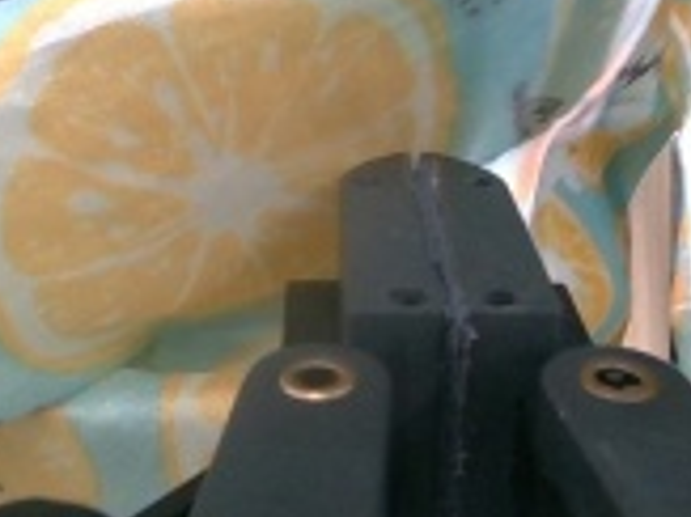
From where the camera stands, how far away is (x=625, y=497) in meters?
0.060

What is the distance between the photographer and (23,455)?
0.122 metres

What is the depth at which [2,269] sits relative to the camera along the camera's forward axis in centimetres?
12.2

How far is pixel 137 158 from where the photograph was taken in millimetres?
123

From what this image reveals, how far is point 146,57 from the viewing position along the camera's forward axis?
0.317 feet

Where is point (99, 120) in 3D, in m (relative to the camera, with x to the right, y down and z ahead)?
(-0.027, -0.015, 0.100)

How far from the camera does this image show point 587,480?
0.064 m

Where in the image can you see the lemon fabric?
(167, 129)

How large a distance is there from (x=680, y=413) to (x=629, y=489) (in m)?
0.010

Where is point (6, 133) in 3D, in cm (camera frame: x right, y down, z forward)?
(-3.6, -1.3, 9.5)

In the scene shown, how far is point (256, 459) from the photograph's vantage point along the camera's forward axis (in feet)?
0.209

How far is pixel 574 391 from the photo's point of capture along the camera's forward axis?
0.071 meters
